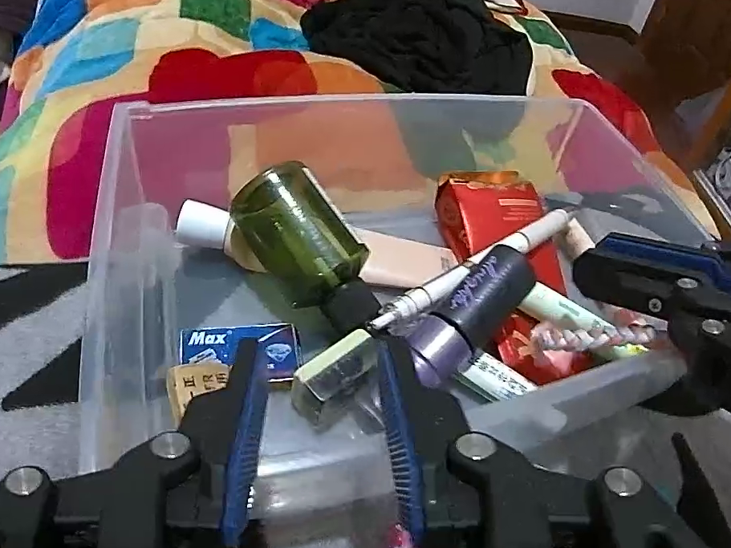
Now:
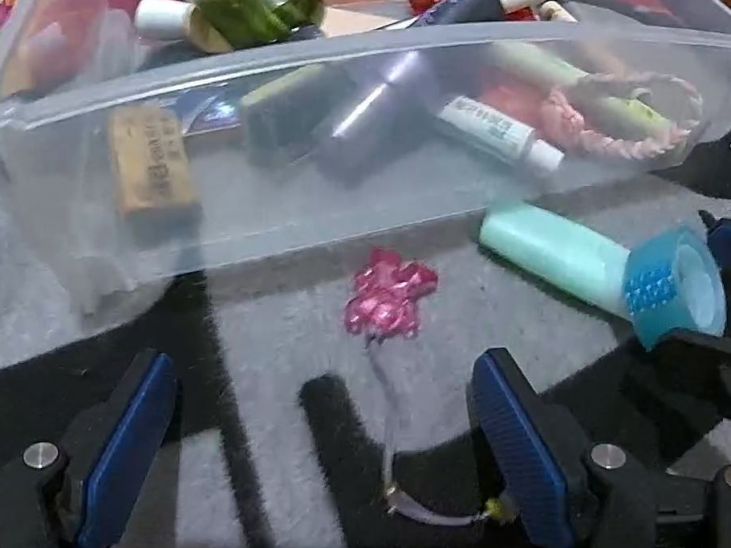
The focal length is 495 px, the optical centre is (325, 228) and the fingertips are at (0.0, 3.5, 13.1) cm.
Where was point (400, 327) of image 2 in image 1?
out of view
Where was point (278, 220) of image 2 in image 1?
[323, 475]
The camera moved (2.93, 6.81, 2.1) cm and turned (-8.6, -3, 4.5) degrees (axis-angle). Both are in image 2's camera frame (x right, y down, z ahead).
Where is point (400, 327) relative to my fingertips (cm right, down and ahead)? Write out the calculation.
Same point in image 1: out of view, so can't triangulate
Depth ≈ 13.7 cm
Right of the camera = (x - centre x) · depth / focal length = (400 - 325) · 13.7 / 495 = 2.1 cm
Down from the camera = (y - centre y) · depth / focal length = (327 - 228) · 13.7 / 495 = 2.7 cm
Offset = (right, down, depth) - fingertips = (2.1, 2.7, 13.7) - (0.0, 3.5, 13.1) = (2.1, -0.8, 0.6) cm
Between the fingers? maybe
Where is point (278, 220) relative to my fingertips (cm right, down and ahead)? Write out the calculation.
Same point in image 1: (323, 475)
Lens distortion: too large to triangulate
Depth ≈ 13.6 cm
Right of the camera = (x - centre x) · depth / focal length = (278 - 325) · 13.6 / 495 = -1.3 cm
Down from the camera = (y - centre y) · depth / focal length = (220 - 228) · 13.6 / 495 = -0.2 cm
Offset = (right, down, depth) - fingertips = (-1.3, -0.2, 13.6) - (0.0, 3.5, 13.1) = (-1.3, -3.7, 0.5) cm
Between the fingers? no
